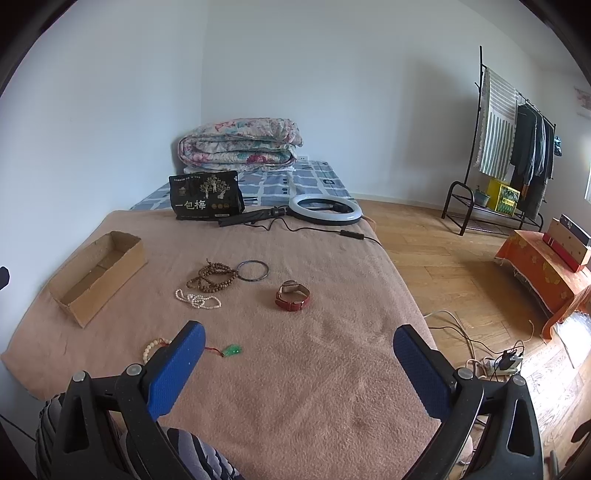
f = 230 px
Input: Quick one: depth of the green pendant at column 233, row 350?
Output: 0.317 metres.
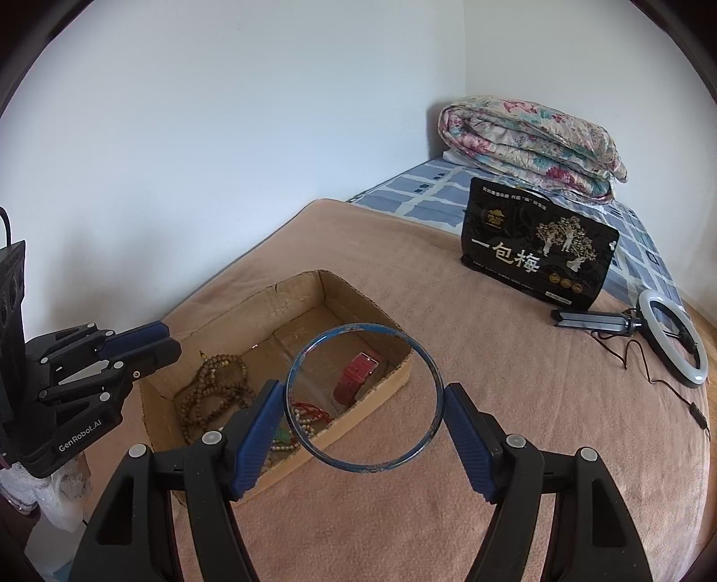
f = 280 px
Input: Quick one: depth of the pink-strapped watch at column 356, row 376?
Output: 0.228 metres.
